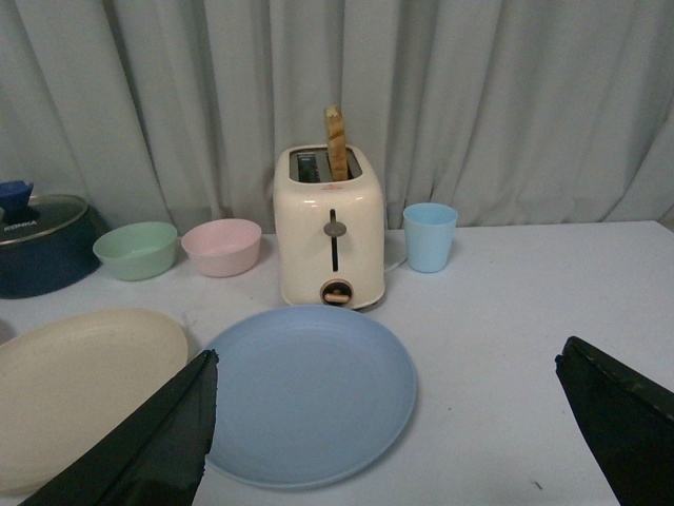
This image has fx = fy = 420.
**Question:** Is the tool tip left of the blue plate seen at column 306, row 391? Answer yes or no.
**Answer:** no

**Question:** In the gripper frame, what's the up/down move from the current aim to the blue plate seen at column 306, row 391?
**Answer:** down by 26.1 cm

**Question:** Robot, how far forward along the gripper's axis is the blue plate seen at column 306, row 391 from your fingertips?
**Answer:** about 22.5 cm

